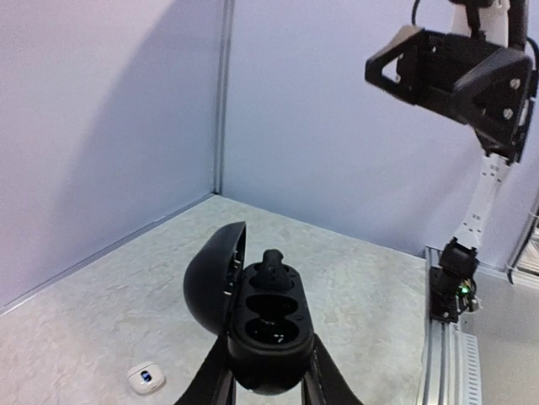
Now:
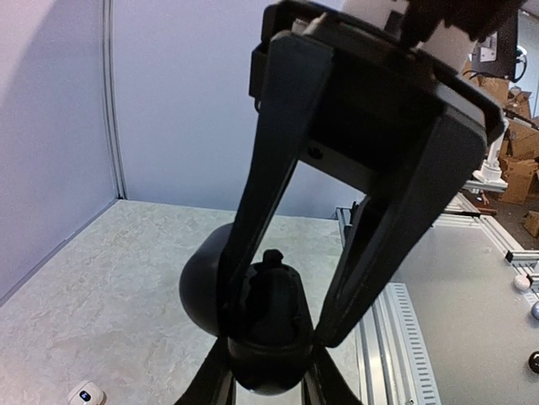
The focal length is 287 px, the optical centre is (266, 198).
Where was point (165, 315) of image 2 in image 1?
hidden
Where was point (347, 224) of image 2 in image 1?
[434, 264]
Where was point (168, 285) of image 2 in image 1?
hidden
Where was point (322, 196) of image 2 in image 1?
[414, 231]
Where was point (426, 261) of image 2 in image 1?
[501, 318]
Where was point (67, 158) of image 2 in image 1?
[173, 145]
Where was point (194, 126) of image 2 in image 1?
[303, 138]
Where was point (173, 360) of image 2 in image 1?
hidden
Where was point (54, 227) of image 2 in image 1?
[147, 208]
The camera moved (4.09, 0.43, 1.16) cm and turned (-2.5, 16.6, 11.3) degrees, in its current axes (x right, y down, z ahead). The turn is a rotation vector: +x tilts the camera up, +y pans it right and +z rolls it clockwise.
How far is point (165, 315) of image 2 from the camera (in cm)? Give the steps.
Same point in image 1: hidden, so can't triangulate
Estimated depth ≈ 46.3 cm
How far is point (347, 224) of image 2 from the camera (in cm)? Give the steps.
Same point in image 1: (434, 264)
Lens distortion: too large to triangulate
Estimated depth ≈ 78.4 cm
